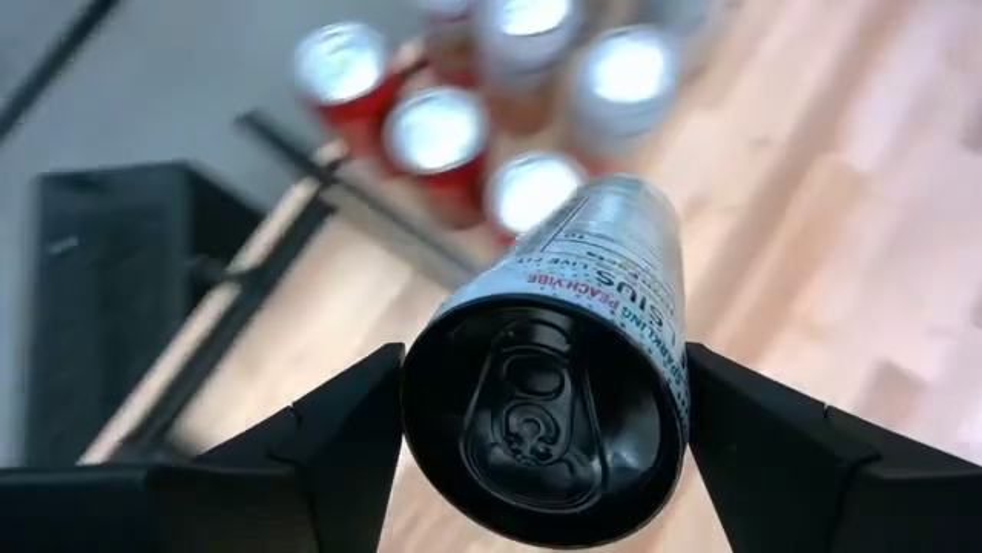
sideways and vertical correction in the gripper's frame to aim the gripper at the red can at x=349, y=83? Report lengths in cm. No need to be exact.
You'd move 11 cm left and 7 cm up.
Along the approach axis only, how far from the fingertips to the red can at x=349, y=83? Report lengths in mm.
That'd be 246 mm.
